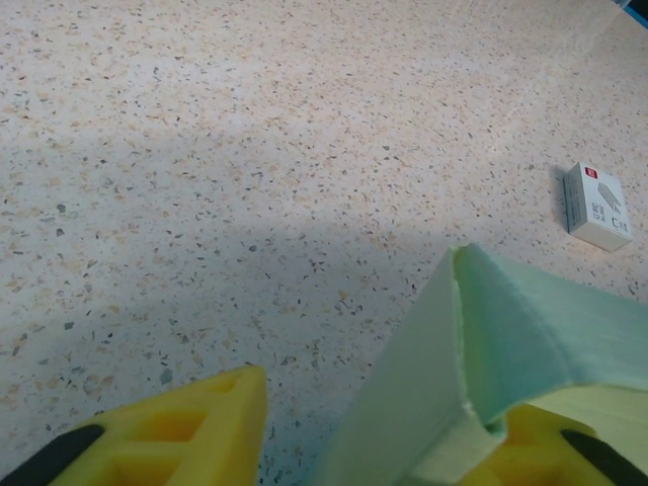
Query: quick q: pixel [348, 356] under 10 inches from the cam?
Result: Yes.
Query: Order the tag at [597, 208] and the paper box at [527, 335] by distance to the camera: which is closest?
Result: It's the paper box.
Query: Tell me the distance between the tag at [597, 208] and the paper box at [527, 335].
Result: My estimate is 8.9 inches.
